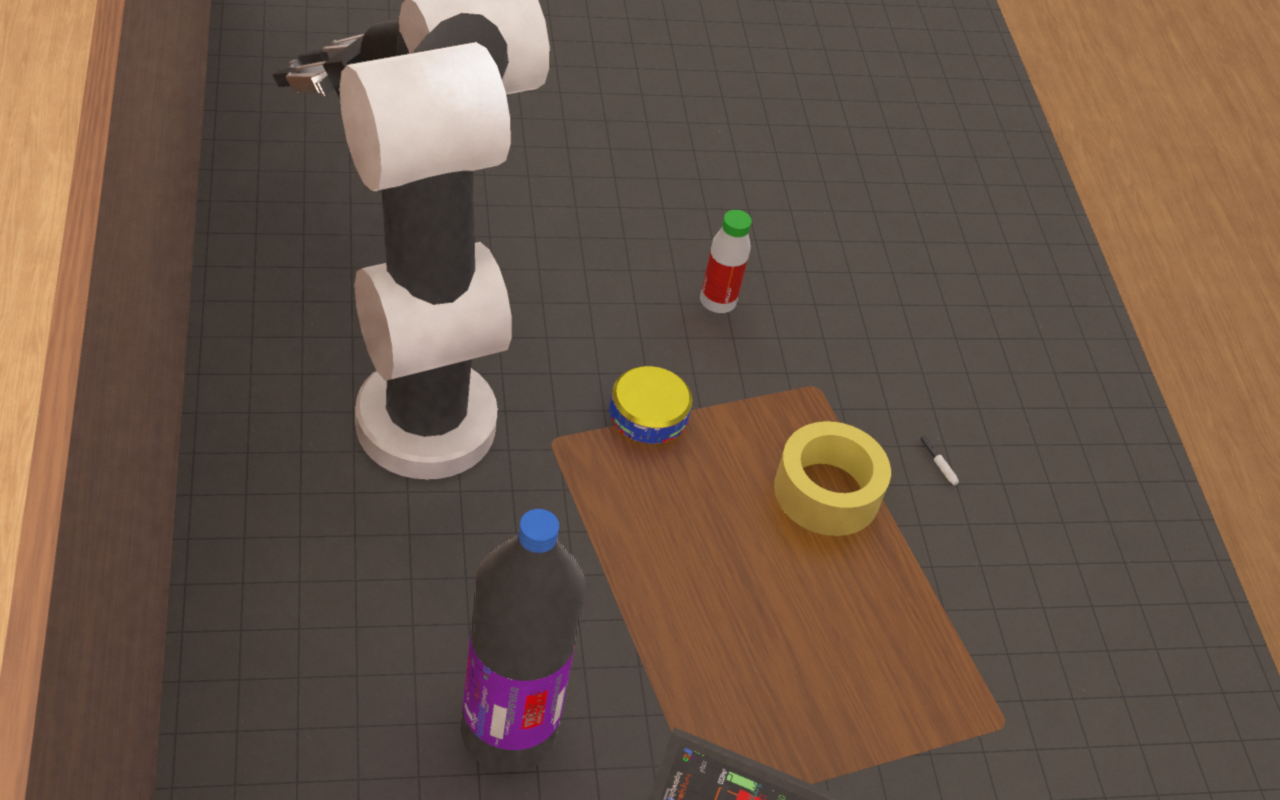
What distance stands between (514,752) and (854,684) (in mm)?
344

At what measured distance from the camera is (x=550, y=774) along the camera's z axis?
58.81 inches

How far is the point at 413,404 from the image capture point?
1.646 metres

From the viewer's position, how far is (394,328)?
1535 mm

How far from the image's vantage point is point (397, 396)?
5.418 ft

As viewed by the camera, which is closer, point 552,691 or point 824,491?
point 552,691

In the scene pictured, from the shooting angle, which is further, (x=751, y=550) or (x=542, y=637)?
(x=751, y=550)

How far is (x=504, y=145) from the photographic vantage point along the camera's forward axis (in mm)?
1464

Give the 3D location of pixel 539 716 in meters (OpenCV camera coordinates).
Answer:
(-0.086, 0.269, 1.427)

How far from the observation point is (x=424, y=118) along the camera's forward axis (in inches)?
55.88

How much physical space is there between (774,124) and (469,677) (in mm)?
971

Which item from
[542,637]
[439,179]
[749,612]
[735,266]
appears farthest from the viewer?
[735,266]

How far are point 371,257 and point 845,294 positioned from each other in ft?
1.787

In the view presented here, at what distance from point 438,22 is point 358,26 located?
56.7 centimetres

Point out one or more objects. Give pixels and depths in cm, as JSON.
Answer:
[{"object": "plug", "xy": [940, 462], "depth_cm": 178.5}]

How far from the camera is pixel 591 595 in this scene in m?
1.625

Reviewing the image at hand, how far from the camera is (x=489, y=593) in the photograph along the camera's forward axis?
1.320 meters

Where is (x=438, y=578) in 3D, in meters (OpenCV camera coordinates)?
(-0.194, 0.172, 1.614)
